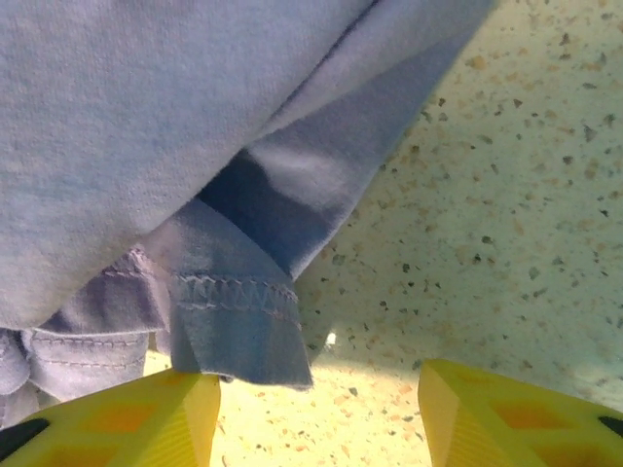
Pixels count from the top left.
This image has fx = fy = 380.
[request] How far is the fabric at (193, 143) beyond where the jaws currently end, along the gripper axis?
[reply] 0.6 cm
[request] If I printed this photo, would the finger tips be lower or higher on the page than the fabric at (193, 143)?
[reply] lower
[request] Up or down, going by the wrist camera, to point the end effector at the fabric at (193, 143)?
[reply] up
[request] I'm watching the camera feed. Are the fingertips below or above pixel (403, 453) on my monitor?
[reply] above
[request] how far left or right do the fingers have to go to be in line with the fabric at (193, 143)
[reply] 2.5 cm left
